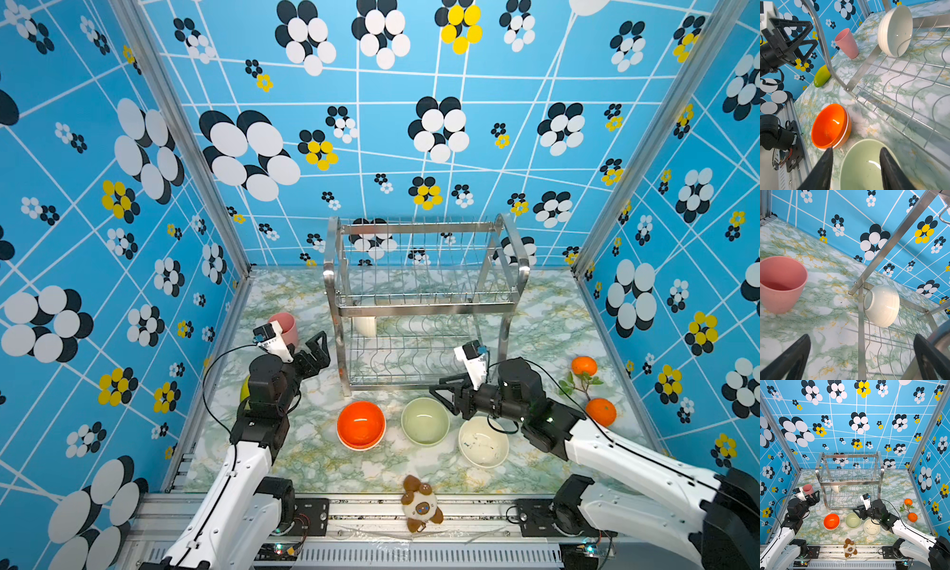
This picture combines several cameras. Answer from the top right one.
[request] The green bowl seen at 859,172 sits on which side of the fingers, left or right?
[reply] Right
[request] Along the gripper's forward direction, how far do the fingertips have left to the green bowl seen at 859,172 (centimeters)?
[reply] 6.7cm
